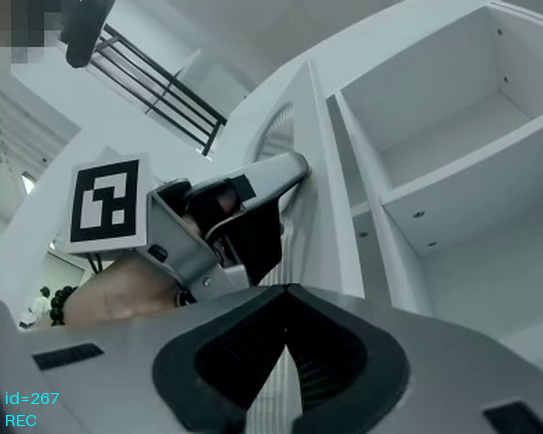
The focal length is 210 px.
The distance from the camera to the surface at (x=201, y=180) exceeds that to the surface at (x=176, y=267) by 1.55m.
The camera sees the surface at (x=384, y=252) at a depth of 0.21m.
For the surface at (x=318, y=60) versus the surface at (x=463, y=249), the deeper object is the surface at (x=318, y=60).
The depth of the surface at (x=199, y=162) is 1.72m.
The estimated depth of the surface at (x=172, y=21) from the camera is 2.21m.
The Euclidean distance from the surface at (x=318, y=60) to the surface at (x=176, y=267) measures 1.67m.
